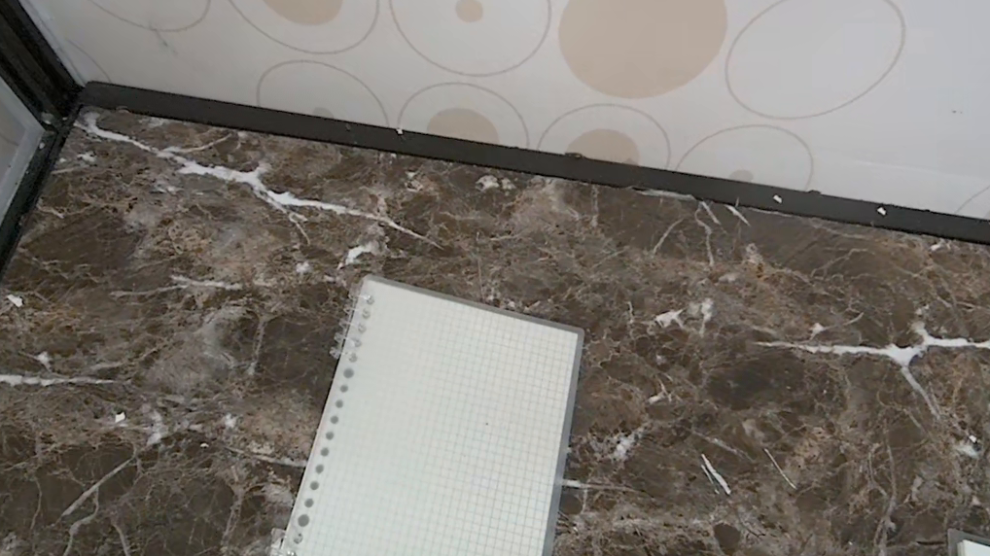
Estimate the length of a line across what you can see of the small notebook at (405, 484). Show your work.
Real size ≈ 15.1 cm
Edge pixels: (308, 460), (556, 523)
Size in pixels = √((556 - 308)² + (523 - 460)²) = 256 px
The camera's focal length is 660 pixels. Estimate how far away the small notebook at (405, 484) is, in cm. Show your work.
Distance from the camera = focal length × real size / size in pixels = 660 × 15.1 / 256 = 38.9 cm
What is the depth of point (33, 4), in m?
0.458
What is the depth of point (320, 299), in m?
0.438
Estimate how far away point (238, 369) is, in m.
0.416
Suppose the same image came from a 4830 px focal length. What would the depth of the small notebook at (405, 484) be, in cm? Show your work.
Distance from the camera = focal length × real size / size in pixels = 4830 × 15.1 / 256 = 284.9 cm
